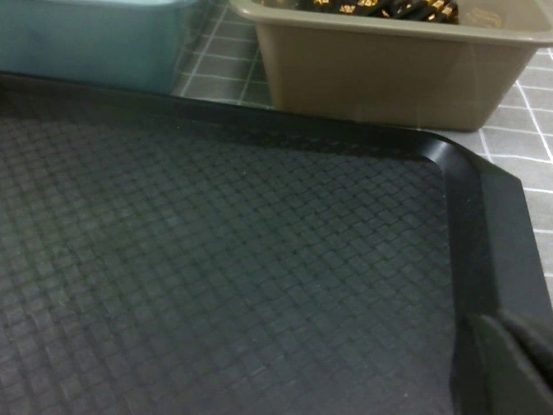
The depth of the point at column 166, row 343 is 25.8 cm.
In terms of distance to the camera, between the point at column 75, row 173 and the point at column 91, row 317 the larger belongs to the point at column 75, row 173.
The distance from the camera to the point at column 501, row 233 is 28.4 cm.
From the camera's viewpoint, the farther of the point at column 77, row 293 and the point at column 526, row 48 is the point at column 526, row 48.
